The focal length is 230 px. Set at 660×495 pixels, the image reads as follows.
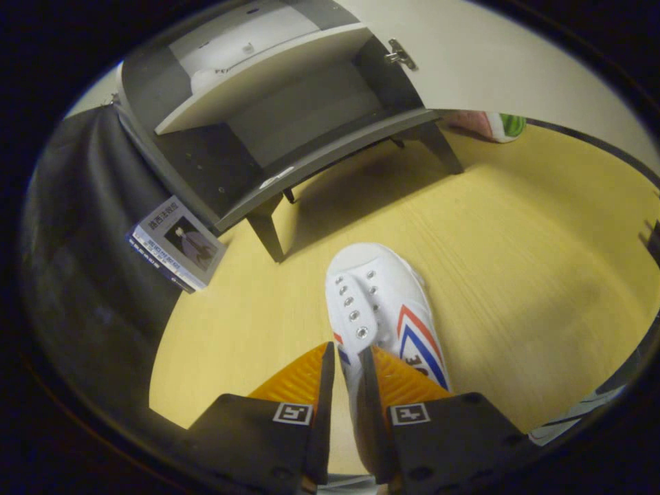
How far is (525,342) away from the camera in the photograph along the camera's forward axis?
109 millimetres

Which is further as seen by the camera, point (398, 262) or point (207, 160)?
point (207, 160)

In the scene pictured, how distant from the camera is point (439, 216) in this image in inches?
9.87

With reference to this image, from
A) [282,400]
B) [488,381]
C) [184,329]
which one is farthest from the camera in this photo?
[184,329]

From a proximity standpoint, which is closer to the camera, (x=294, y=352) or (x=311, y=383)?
(x=311, y=383)

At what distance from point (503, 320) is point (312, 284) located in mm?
232

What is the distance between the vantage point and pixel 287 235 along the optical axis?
43.1cm

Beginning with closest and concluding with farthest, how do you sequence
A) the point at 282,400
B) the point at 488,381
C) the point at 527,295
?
1. the point at 282,400
2. the point at 488,381
3. the point at 527,295

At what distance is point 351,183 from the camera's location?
45.3cm

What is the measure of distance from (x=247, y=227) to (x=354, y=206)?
38.9cm

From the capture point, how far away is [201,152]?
0.986ft

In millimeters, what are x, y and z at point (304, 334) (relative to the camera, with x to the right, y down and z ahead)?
(-33, 116, 245)

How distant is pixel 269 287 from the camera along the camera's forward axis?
345 millimetres

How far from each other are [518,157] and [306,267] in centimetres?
41.6

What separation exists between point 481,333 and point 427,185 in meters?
0.26

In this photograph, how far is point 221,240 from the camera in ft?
2.38

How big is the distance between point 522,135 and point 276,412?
1.985ft

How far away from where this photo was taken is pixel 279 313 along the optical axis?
28.9cm

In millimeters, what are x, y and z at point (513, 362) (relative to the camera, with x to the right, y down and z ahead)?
(135, 100, 104)

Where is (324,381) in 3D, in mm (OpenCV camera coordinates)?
(-5, 77, 95)

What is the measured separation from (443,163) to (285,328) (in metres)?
0.34

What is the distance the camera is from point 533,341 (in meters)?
0.10

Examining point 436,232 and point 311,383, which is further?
point 436,232
